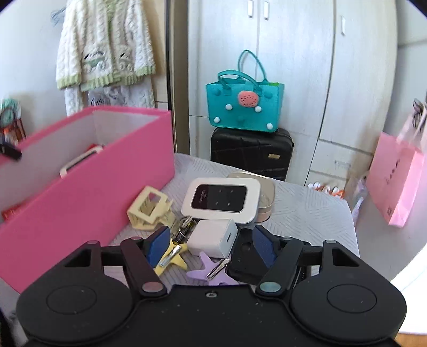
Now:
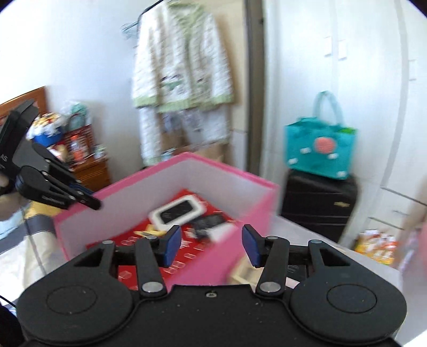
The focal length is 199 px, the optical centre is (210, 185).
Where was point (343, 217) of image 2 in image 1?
[280, 170]
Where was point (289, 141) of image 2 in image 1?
[211, 99]
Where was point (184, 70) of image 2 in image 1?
[106, 46]
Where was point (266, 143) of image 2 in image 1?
[191, 108]
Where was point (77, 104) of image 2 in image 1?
[7, 99]
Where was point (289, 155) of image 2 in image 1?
[212, 114]
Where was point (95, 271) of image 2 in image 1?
on the gripper
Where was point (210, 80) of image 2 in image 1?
[133, 54]
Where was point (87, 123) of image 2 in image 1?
[18, 116]
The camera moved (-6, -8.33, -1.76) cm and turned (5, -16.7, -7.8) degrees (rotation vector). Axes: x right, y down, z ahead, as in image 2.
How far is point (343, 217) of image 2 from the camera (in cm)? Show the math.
Same point in image 1: (280, 170)
Lens distortion: too large to triangulate
Depth ≈ 72.1 cm
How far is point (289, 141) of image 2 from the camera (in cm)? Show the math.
Same point in image 1: (211, 99)
Lens distortion: too large to triangulate
Depth ≈ 78.0 cm
